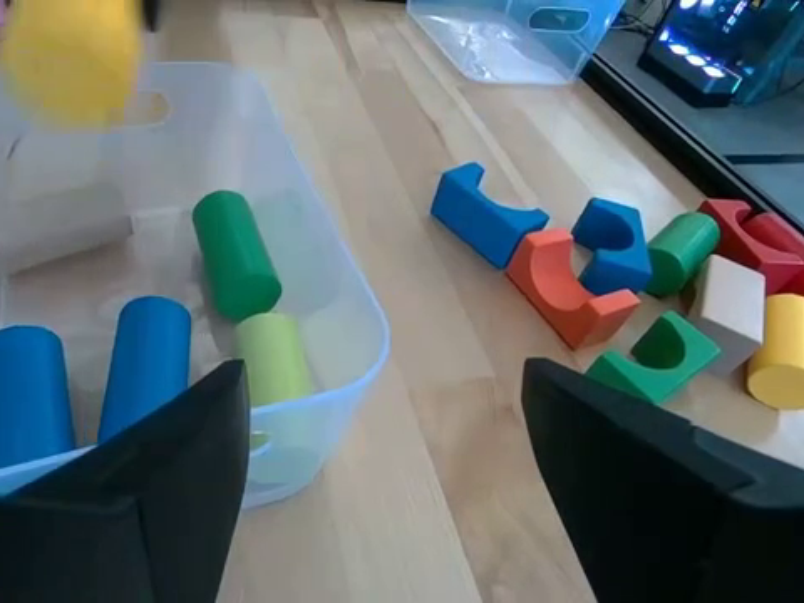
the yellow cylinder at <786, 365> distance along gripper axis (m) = 0.139
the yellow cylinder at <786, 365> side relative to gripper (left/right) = right
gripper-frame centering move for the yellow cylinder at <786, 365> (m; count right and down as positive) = 0.203, 0.065
